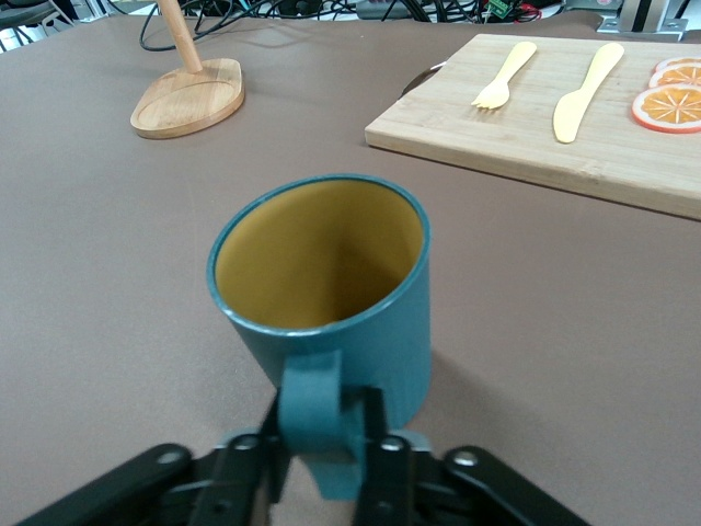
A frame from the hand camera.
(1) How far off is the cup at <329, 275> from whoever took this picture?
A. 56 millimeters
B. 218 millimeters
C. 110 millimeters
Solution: B.
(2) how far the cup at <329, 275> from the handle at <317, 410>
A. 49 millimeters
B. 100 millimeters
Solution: B.
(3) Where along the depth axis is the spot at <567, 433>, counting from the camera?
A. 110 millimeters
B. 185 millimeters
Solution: B.
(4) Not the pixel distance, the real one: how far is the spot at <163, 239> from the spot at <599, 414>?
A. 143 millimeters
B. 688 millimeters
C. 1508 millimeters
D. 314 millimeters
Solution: D.
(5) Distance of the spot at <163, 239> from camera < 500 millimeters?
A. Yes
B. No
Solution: A.
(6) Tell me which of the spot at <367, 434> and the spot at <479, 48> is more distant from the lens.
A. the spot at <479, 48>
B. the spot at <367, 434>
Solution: A.
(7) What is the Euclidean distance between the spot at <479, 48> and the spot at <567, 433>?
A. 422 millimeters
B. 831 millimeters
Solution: A.
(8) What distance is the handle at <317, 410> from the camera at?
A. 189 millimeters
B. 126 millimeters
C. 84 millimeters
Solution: B.
